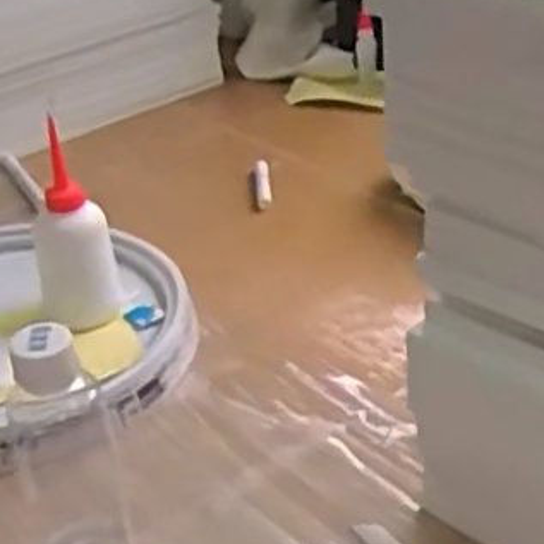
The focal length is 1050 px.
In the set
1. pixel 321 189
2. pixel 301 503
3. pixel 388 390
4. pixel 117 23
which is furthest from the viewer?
pixel 117 23

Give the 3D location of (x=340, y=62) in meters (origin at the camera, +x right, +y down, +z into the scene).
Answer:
(0.083, -0.254, 1.285)

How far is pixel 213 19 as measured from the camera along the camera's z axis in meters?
1.236

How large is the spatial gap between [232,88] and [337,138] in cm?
21.0

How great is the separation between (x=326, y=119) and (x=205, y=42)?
0.169 m

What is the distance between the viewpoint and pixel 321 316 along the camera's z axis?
33.88 inches

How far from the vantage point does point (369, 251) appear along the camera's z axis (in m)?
0.946

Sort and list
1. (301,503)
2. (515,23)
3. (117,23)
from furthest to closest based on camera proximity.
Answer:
(117,23) > (301,503) > (515,23)

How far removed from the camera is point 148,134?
121.5 cm

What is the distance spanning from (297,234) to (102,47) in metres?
0.385

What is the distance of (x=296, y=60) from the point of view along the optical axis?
1.296m

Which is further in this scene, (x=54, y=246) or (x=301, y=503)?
(x=54, y=246)

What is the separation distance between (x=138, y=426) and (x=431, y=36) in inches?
15.76

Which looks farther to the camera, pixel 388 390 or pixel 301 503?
pixel 388 390

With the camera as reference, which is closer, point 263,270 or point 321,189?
point 263,270

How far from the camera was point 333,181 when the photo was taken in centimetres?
107.1

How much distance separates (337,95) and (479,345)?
783 mm

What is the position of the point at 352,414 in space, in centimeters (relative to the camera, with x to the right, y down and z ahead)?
(5.8, 10.2, 75.7)

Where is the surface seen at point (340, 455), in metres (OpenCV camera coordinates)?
(0.047, 0.125, 0.715)

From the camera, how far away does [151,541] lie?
654 mm

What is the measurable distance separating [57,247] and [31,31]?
0.473 meters

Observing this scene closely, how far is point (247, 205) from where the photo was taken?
1.037 meters

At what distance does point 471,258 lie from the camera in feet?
1.689
